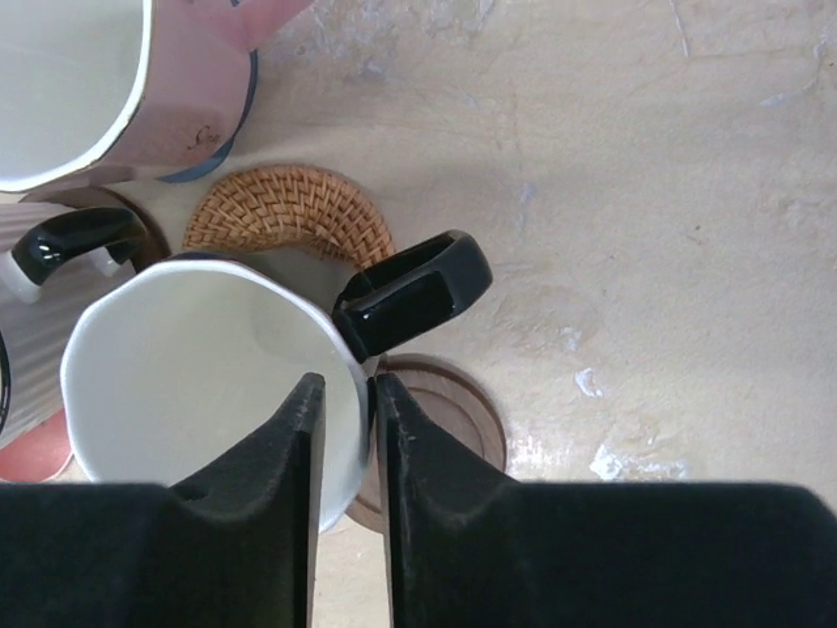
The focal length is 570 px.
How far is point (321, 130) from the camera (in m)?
0.238
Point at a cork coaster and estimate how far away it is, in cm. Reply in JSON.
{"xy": [277, 206], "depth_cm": 24.5}
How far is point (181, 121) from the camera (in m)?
0.161
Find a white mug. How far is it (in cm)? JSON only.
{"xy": [196, 346], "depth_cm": 18.8}
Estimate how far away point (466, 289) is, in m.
0.148
